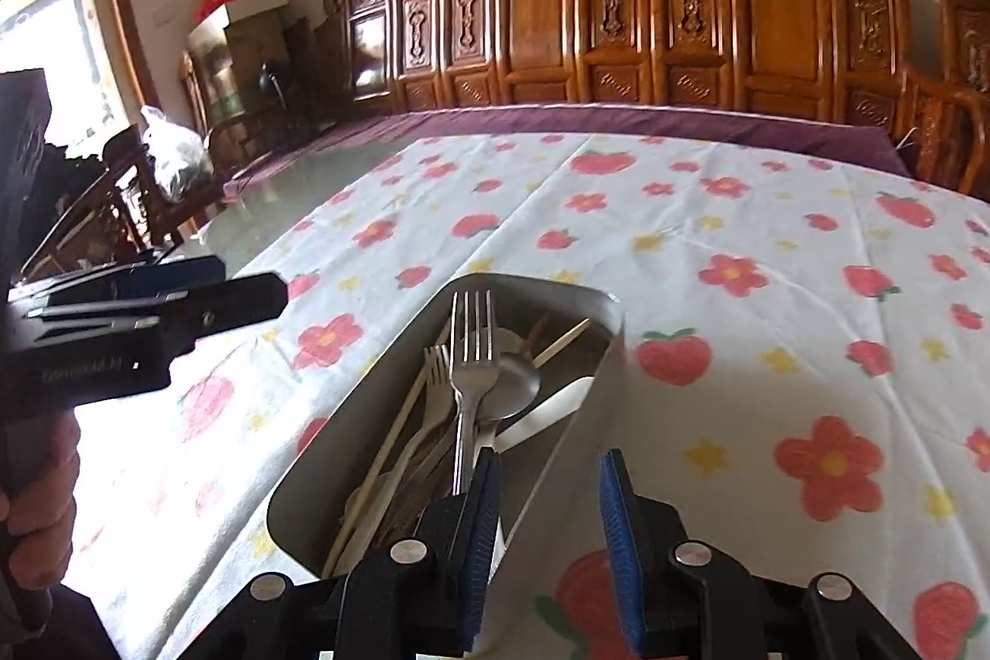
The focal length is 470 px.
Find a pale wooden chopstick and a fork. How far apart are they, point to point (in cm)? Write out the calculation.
Pale wooden chopstick: pixel (572, 335), depth ≈ 28.3 cm
Fork: pixel (474, 373), depth ≈ 25.2 cm
Difference across the image ≈ 5.8 cm
Depth difference = 28.3 − 25.2 = 3.1 cm
Distance = √(difference across the image² + depth difference²) = √(5.8² + 3.1²) = 6.6 cm
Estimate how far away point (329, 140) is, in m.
1.397
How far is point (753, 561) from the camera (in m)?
0.194
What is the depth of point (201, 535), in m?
0.235
